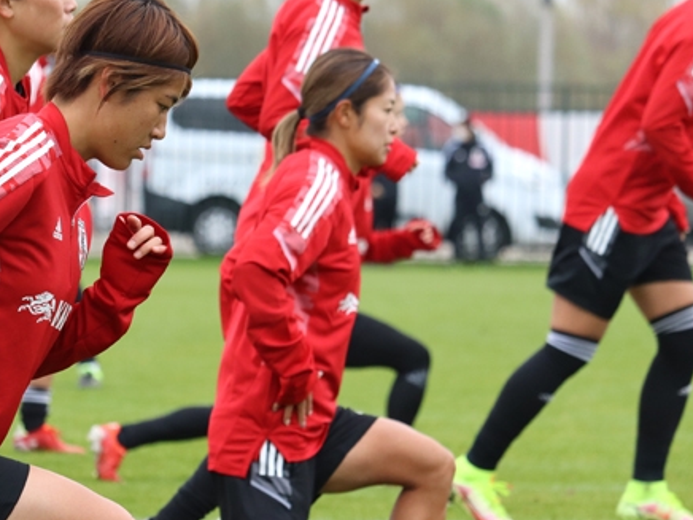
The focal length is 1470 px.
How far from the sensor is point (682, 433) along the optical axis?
7.79 m

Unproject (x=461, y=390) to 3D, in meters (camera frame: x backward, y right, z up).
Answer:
(-9.17, 0.72, -0.81)

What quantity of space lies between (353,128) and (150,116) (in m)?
1.36

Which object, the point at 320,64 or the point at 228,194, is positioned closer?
the point at 320,64

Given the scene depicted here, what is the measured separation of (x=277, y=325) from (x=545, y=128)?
1951 cm

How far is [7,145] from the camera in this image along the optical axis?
274cm

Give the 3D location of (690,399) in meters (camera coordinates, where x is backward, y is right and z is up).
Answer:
(-8.82, 2.05, -0.83)

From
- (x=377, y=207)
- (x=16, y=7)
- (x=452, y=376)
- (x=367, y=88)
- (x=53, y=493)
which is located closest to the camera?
(x=53, y=493)

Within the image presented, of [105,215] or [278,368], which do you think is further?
[105,215]

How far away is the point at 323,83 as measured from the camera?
4.27 meters

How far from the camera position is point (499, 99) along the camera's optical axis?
119 feet

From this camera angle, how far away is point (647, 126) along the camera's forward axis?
5.56 metres

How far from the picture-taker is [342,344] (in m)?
4.12

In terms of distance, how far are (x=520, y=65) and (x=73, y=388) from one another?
40.1 metres

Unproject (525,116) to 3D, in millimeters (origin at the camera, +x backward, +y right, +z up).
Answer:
(-22935, 2779, 2225)

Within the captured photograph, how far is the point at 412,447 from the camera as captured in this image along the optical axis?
13.3 feet

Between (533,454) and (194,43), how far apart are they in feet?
15.2

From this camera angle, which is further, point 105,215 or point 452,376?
point 105,215

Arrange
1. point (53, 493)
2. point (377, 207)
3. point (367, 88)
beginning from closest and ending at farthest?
point (53, 493), point (367, 88), point (377, 207)

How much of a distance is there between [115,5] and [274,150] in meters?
1.50

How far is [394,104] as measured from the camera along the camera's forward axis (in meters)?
4.32

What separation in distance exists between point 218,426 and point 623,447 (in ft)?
12.9

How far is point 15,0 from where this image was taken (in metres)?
3.53
